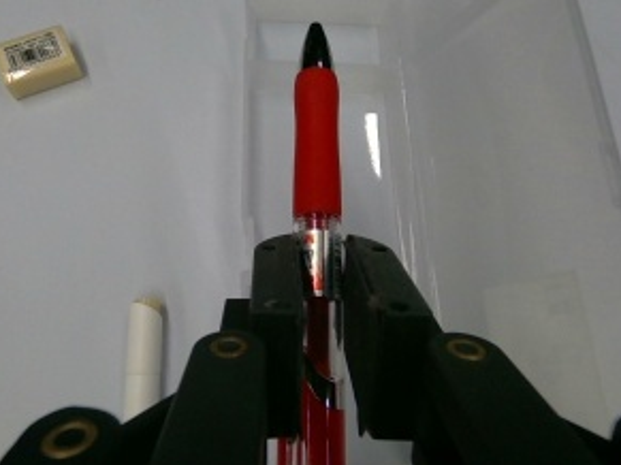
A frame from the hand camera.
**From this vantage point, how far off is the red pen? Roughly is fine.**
About 0.11 m.

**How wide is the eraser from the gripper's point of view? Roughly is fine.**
Something like 0.03 m.

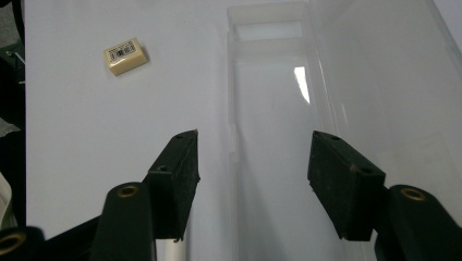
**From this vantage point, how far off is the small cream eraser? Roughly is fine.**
About 0.21 m.

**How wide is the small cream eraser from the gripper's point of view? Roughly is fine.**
Something like 0.03 m.

